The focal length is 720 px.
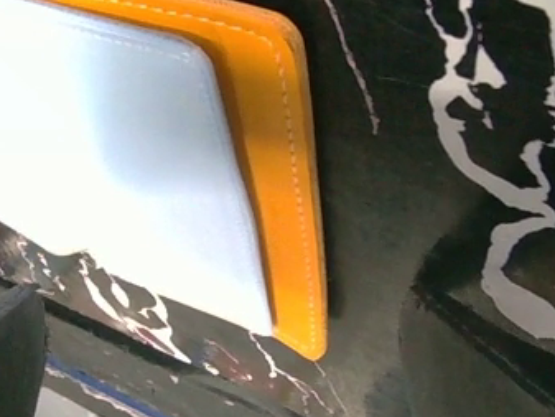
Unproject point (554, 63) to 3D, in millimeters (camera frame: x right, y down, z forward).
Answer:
(35, -19, 94)

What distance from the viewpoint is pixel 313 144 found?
131 mm

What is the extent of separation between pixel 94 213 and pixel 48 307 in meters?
0.16

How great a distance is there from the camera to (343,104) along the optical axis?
119mm

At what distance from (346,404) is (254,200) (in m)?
0.10

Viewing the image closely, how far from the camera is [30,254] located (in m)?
0.26

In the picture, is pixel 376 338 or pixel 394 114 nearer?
pixel 394 114

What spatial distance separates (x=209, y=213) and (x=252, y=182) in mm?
16

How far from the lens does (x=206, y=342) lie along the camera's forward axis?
238mm

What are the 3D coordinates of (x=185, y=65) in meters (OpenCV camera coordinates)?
(-0.015, -0.023, 0.116)

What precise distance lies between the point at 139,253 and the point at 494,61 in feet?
0.37

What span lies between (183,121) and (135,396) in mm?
263

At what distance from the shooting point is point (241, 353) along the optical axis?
0.752 feet

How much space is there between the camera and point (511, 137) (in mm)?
107

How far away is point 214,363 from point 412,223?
135 millimetres

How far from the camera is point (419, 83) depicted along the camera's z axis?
0.354ft

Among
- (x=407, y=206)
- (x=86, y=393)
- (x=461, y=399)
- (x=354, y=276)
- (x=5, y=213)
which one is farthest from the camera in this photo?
(x=86, y=393)

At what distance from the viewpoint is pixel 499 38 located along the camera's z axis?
0.10 meters

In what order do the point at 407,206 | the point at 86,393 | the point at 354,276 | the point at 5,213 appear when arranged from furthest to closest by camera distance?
the point at 86,393 > the point at 5,213 > the point at 354,276 > the point at 407,206

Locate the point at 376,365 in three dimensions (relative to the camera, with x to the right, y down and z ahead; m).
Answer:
(0.025, 0.040, 0.187)

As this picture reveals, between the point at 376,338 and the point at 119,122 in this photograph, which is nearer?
the point at 119,122

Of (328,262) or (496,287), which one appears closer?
(496,287)

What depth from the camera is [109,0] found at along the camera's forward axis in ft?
0.39
